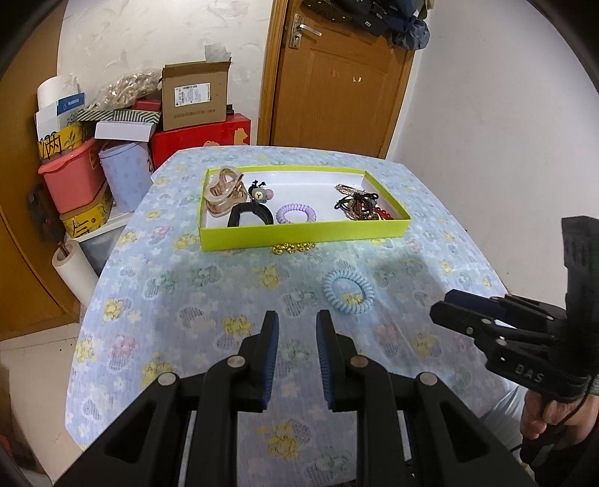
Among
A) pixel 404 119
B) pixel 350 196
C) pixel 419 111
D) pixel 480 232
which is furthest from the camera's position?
pixel 404 119

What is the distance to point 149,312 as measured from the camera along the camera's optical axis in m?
0.18

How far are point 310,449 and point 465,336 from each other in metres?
0.21

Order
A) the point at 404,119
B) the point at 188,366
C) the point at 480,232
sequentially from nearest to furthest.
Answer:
the point at 188,366 → the point at 480,232 → the point at 404,119

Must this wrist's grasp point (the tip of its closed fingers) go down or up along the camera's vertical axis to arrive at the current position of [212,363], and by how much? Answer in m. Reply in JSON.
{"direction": "down", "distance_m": 0.050}

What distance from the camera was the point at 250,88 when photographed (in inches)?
31.51

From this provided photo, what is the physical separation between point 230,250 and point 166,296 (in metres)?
0.09

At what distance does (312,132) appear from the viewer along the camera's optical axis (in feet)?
3.49

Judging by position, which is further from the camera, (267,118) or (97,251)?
(267,118)

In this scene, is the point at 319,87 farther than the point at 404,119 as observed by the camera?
No

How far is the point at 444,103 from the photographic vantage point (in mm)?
929

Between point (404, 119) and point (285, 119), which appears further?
point (404, 119)

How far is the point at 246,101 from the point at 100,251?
87.7 cm

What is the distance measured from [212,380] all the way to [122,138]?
79.2 centimetres

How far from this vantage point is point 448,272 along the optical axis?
10.83 inches

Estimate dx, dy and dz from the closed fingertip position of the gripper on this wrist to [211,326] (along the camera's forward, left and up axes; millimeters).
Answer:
(54, 73, -26)

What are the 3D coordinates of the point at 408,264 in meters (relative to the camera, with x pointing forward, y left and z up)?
(0.274, -0.145, -0.010)

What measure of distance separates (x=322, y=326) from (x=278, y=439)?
10.3 cm

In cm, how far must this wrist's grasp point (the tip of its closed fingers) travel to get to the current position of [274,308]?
8.0

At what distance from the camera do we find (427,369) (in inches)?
6.90

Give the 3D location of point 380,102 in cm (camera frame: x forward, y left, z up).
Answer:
(107.8, -50.5, 92.0)

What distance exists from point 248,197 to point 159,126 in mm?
659

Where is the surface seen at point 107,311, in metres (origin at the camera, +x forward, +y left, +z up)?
(0.169, 0.190, -0.055)

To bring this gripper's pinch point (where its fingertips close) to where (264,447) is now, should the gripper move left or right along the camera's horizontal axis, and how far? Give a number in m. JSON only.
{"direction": "left", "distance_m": 0.022}

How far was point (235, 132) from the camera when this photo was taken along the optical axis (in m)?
0.78

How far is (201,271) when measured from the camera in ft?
0.74

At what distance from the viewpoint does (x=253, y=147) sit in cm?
48.7
